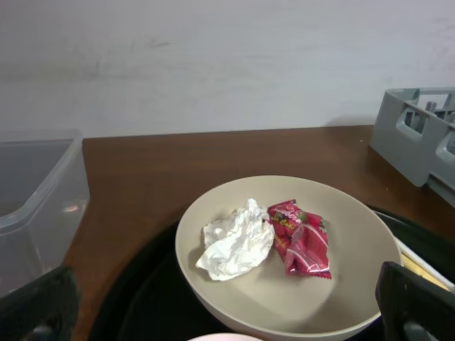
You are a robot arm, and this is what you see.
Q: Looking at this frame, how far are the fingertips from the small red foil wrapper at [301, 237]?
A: 22.1 centimetres from the fingertips.
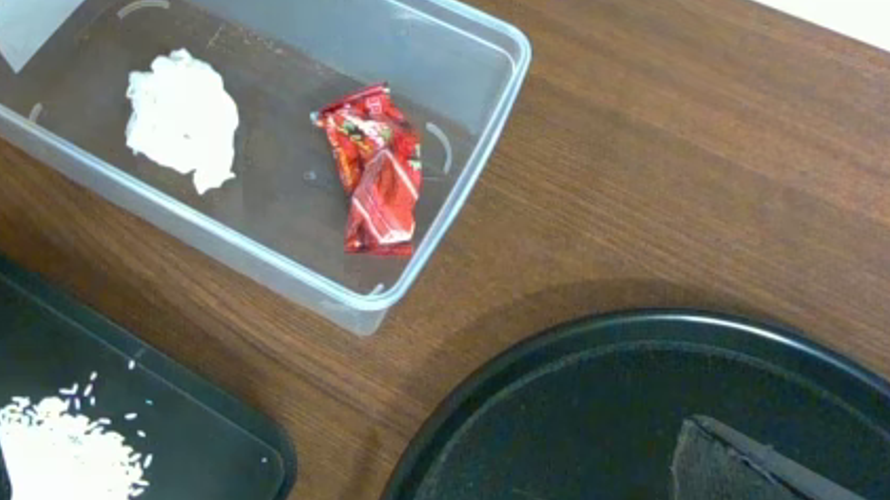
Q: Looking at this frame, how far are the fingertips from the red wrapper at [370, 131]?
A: 34.4 centimetres from the fingertips.
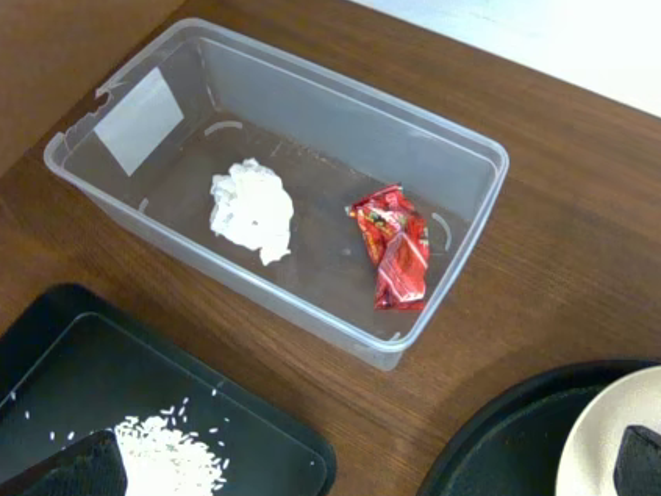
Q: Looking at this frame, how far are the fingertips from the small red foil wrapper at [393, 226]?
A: 34.1 centimetres from the fingertips.
